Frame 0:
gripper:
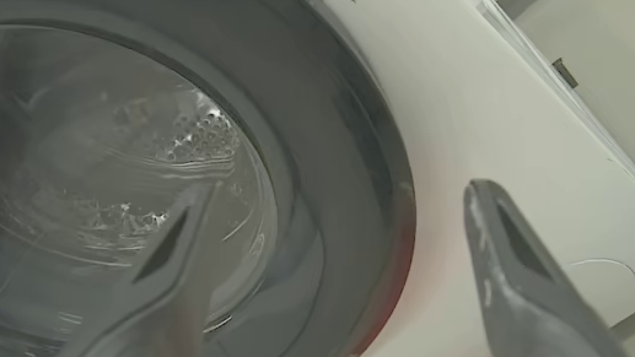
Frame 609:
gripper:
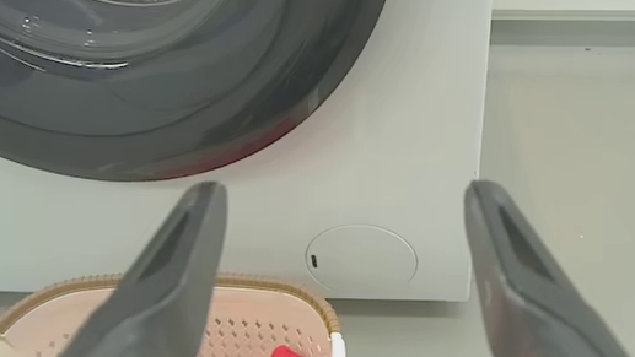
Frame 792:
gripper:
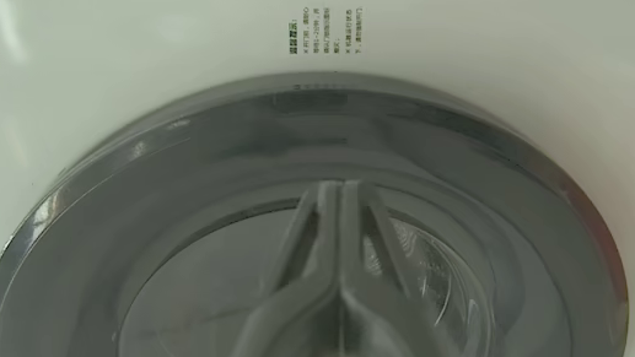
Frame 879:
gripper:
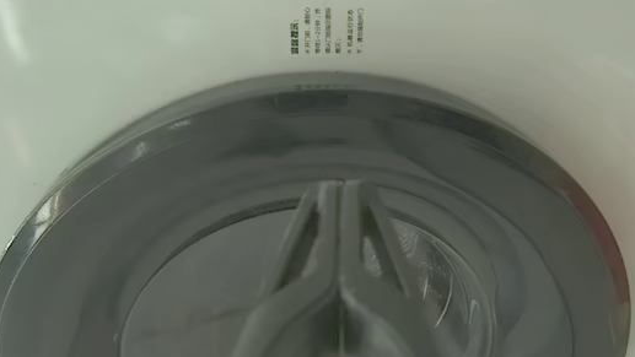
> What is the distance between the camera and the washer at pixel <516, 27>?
39.2 centimeters
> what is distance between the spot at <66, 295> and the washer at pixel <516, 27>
35.3 centimeters
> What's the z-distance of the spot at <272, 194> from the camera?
42.2 centimeters
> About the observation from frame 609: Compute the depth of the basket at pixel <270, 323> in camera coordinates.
53.4 centimeters
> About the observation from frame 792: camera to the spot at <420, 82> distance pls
40.2 centimeters
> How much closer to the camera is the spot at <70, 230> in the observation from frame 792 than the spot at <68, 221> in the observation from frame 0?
12.2 centimeters
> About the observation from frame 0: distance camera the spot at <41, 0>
37.1 centimeters
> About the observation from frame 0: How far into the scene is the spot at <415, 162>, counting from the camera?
45.3 centimeters
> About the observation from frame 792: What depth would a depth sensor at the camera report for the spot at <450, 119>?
38.9 centimeters
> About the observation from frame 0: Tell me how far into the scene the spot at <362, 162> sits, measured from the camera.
42.3 centimeters
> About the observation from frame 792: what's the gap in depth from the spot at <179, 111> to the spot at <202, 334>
11.9 centimeters
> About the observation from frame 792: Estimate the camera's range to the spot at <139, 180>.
39.4 centimeters
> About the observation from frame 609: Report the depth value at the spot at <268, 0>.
43.0 centimeters
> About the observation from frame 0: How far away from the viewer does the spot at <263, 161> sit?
44.9 centimeters
